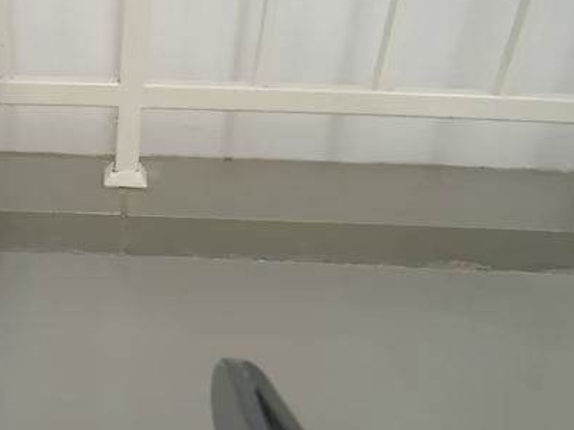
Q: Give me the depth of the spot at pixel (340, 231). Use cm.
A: 112.2
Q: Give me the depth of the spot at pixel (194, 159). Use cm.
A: 126.4
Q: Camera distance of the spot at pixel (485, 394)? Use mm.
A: 897
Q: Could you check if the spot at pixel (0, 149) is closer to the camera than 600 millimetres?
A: No
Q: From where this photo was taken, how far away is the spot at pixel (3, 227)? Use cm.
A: 99.3
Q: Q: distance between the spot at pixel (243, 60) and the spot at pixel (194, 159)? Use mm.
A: 192
